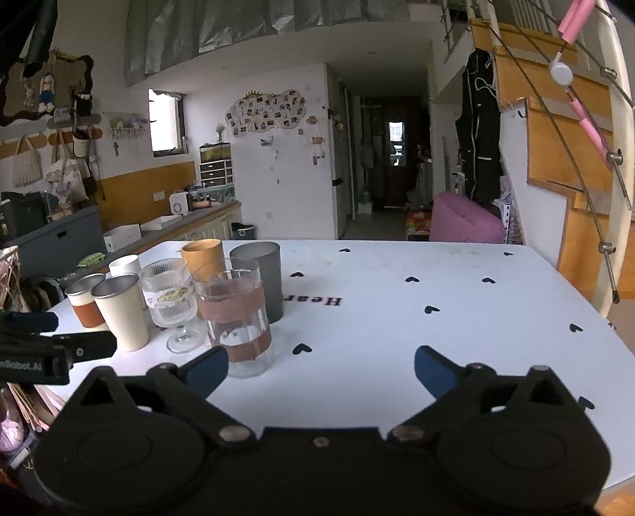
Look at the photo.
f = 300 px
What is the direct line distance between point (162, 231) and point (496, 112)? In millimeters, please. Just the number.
2326
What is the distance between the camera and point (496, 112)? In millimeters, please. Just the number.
805
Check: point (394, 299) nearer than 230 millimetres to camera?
no
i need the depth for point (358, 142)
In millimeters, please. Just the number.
3991
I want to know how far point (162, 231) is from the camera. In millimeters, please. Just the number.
2110
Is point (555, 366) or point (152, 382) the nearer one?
point (152, 382)
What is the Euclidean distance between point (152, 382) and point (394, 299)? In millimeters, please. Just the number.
442
